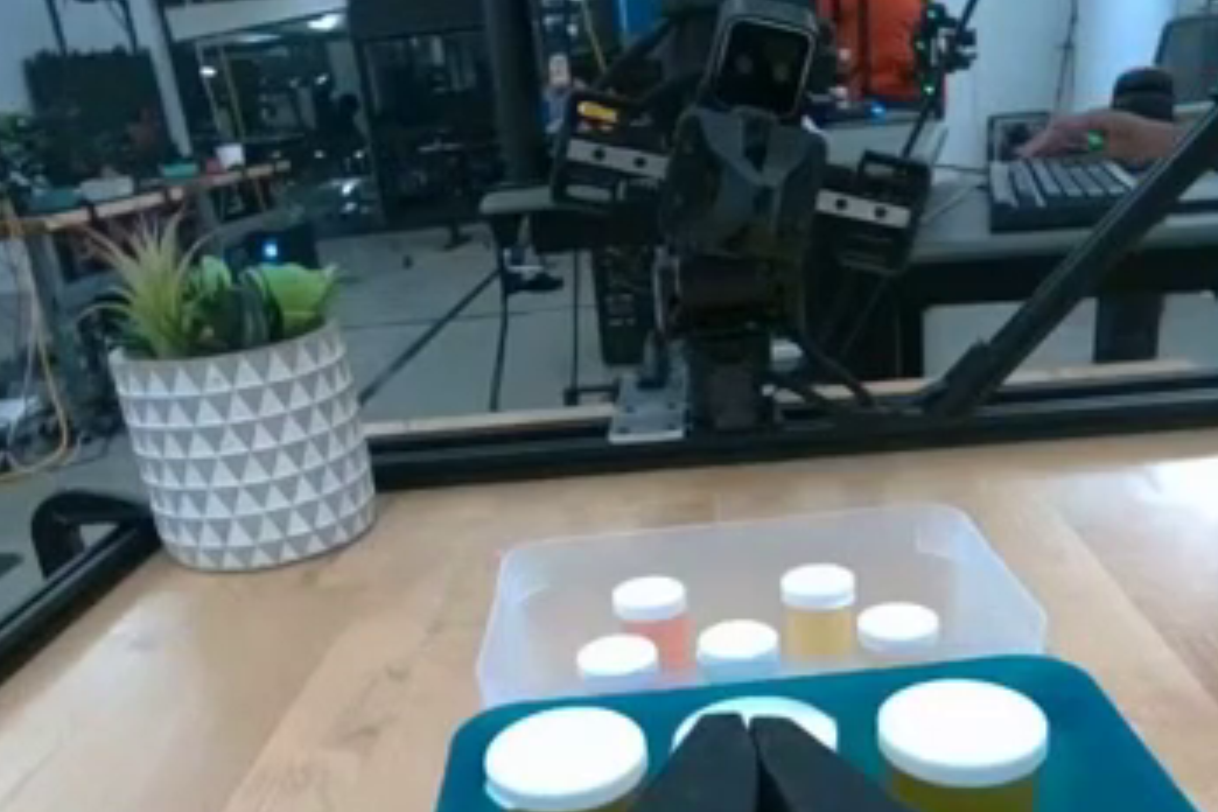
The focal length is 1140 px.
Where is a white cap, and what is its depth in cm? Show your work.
Pixel: (964, 726)
Endpoints: (880, 733), (1048, 733)
Size in the image = 1048 - 880 = 168 px
True size ~ 4.3 cm
Depth = focal length * true size / size in the image = 1140 * 4.3 / 168 = 29.2 cm
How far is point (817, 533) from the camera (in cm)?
45.6
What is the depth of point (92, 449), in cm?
418.4
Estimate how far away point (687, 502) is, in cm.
68.9
